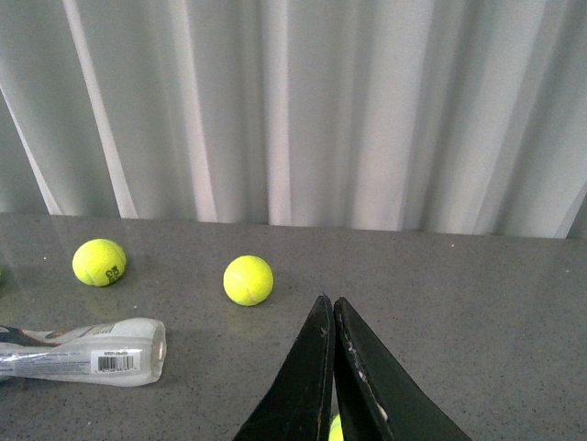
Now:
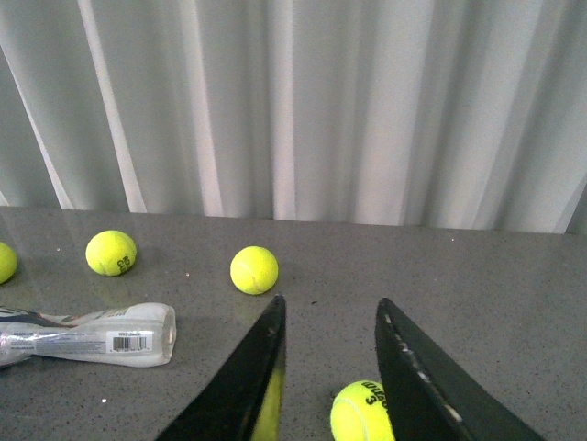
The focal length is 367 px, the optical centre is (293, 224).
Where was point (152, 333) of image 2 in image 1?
[140, 351]
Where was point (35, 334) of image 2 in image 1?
[14, 355]
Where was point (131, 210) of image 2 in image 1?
[122, 216]
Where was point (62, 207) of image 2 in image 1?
[50, 212]
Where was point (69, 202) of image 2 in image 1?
[57, 208]
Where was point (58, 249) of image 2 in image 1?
[45, 257]
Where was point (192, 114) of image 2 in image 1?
[183, 117]
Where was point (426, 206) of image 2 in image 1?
[424, 210]
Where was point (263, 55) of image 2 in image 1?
[257, 56]
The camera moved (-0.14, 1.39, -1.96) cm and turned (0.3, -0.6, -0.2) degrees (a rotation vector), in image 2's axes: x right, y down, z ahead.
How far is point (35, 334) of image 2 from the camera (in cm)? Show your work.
Match in image 1: (14, 355)
Lens distortion: small
Without the rotation = (14, 355) rotated by (-0.3, 0.6, 0.2) degrees = (19, 355)
Shift in y = 355 − 334 = 21 px
Pixels from centre = 355 − 224 = 131 px
Depth = (focal length × move down − pixels from centre × move ahead) ÷ shift = (367 × 1.39 − 131 × (-1.96)) ÷ 21 = (510.13 − (-256.76)) ÷ 21 = 766.89 ÷ 21 = 36.5 cm
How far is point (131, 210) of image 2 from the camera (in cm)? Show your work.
Match in image 1: (122, 216)
Lens distortion: small
Without the rotation = (122, 216) rotated by (-0.3, 0.6, 0.2) degrees = (127, 217)
Shift in y = 217 − 210 = 7 px, too small to triangulate
Depth by eye ≈ 74.4 cm
